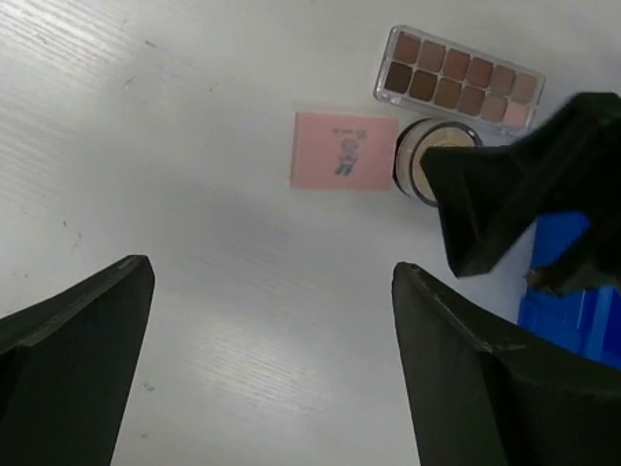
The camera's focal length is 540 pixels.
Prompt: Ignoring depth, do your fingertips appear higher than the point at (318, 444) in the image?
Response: yes

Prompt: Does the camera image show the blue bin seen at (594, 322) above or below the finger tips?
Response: below

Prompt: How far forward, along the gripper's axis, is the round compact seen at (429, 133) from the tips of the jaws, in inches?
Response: approx. 7.6 in

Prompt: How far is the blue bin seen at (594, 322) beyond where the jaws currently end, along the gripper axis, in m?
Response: approx. 0.100 m

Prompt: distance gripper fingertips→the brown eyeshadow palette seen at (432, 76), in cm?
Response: approx. 27.8 cm

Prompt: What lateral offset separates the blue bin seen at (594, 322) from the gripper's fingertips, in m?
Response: right by 0.222 m

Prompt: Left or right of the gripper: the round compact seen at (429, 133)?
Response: right

